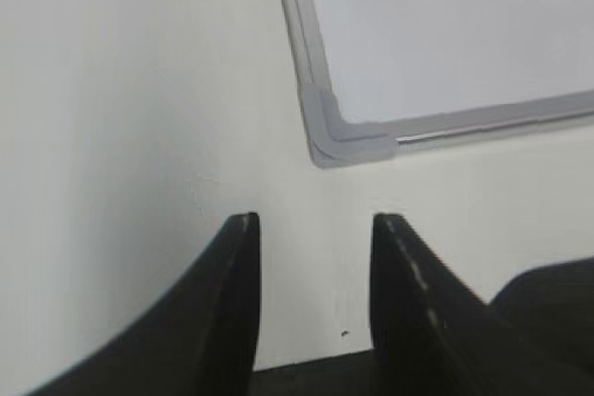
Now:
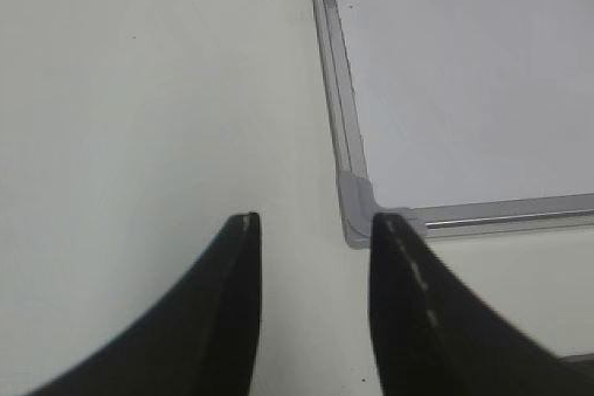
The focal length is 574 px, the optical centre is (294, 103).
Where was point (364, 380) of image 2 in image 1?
[338, 307]
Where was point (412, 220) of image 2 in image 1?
[382, 138]
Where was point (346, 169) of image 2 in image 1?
[308, 82]
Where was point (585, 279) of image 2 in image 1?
[560, 184]
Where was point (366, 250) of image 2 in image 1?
[334, 171]
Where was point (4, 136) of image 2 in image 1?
out of view
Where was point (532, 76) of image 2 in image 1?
out of view
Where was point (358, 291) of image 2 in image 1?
[327, 215]
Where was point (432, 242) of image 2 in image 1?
[403, 156]
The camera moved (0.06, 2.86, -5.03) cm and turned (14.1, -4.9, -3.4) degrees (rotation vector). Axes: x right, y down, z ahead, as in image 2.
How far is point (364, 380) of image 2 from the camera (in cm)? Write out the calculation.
In image 1: (338, 307)
Lens distortion: small
Corrected for the turn = (338, 307) rotated by (-14.1, 4.9, 3.4) degrees = (379, 493)
Shift in y = 493 - 380 = 113 px
Pixels from centre = 493 - 103 = 390 px
Depth = (focal length * move down - pixels from centre * move ahead) / shift = (574 * 2.86 - 390 * (-5.03)) / 113 = (1641.64 - (-1961.7)) / 113 = 3603.34 / 113 = 31.9 cm
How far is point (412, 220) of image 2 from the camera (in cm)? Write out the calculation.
In image 1: (382, 138)
Lens distortion: small
Corrected for the turn = (382, 138) rotated by (-14.1, 4.9, 3.4) degrees = (432, 294)
Shift in y = 294 - 220 = 74 px
Pixels from centre = 294 - 103 = 191 px
Depth = (focal length * move down - pixels from centre * move ahead) / shift = (574 * 2.86 - 191 * (-5.03)) / 74 = (1641.64 - (-960.73)) / 74 = 2602.37 / 74 = 35.2 cm
